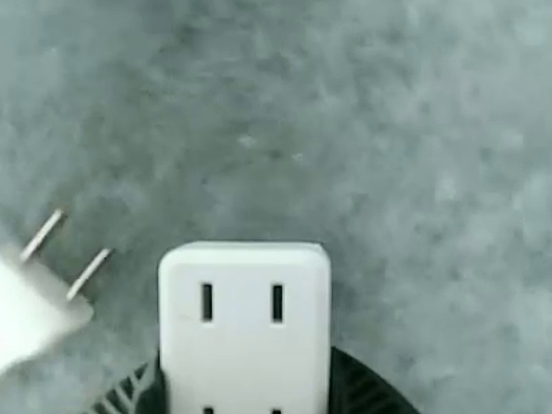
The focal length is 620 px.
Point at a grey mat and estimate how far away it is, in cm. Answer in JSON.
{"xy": [479, 114], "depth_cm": 12.4}
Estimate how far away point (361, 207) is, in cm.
13.0
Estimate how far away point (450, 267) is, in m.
0.130
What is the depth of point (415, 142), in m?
0.127
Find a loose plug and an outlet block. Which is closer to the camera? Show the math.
Loose plug: at (26, 312), depth ~ 14.3 cm
Outlet block: at (242, 341), depth ~ 11.1 cm
Compare the depths: 11.1 < 14.3
Answer: outlet block
